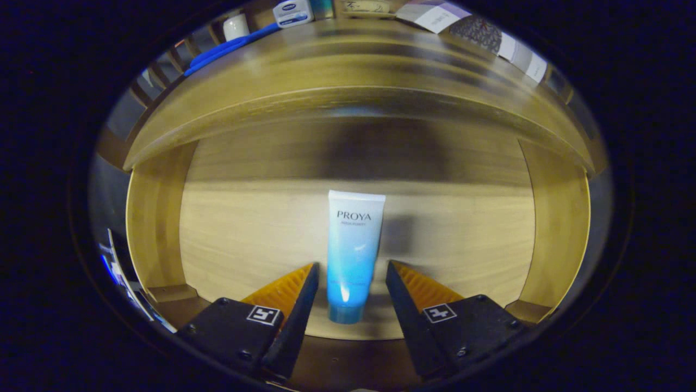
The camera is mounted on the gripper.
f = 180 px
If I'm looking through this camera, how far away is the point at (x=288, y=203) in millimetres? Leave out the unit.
142

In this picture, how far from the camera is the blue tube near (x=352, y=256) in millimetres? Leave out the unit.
114

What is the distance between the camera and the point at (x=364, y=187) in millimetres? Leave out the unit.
137

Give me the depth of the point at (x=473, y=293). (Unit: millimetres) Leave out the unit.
115

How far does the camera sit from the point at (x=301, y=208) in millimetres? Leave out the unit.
140

